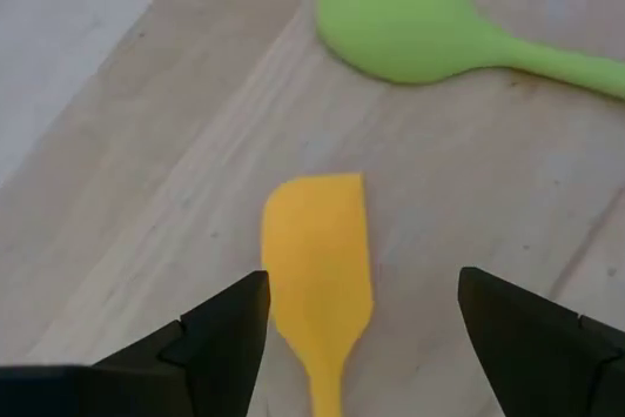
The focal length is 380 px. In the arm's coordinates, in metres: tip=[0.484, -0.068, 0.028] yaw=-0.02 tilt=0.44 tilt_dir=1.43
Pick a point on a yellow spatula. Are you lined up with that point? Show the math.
Yellow spatula: at (317, 264)
Going straight down, the gripper lands at: (350, 275)
Gap right in the picture ~ -0.011 m
Gap up in the picture ~ 0.004 m
Picture right, in the arm's axes = (cos(yaw), sin(yaw)) = (cos(-0.02), sin(-0.02)) = (1.000, -0.020)
Picture up, in the arm's axes = (-sin(yaw), cos(yaw)) = (0.020, 1.000)
Move = gap right * picture right + gap up * picture up = -0.011 * (1.000, -0.020) + 0.004 * (0.020, 1.000) = (-0.011, 0.004) m
Goal = tip + move = (0.484, -0.068) + (-0.011, 0.004) = (0.473, -0.064) m
Length of the move = sqrt((-0.011)**2 + 0.004**2) = 0.012 m
Lined up (within 0.02 m)? 0.012 < 0.02, so yes
